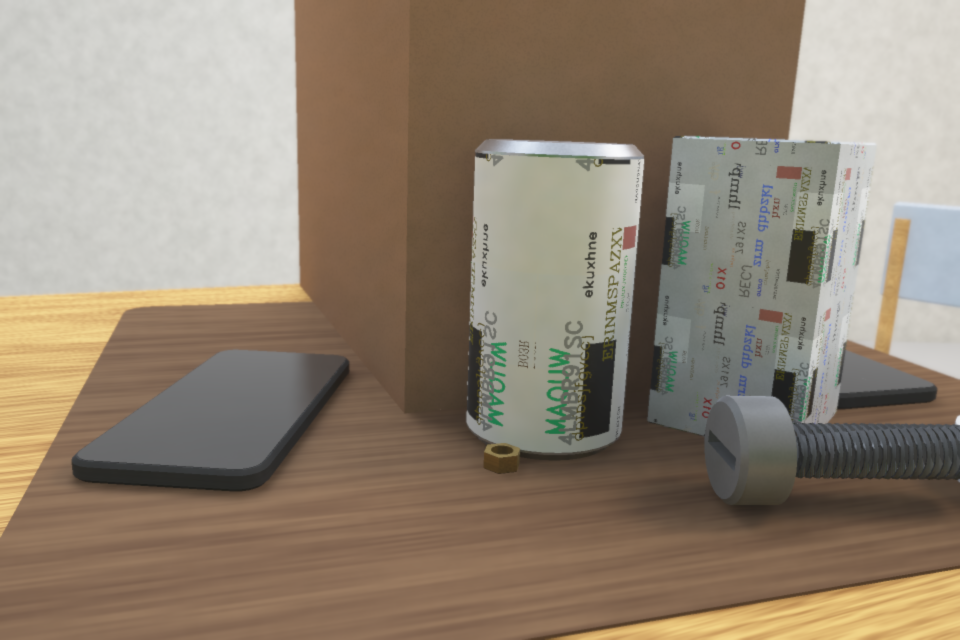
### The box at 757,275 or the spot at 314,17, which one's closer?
the box at 757,275

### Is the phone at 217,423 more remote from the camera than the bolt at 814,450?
yes

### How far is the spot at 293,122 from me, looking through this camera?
about 3537 millimeters

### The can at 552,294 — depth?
about 288 millimeters

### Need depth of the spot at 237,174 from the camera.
about 3580 millimeters

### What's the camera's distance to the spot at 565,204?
about 280 millimeters

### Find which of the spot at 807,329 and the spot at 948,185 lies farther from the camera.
the spot at 948,185

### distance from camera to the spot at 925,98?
about 3634 millimeters

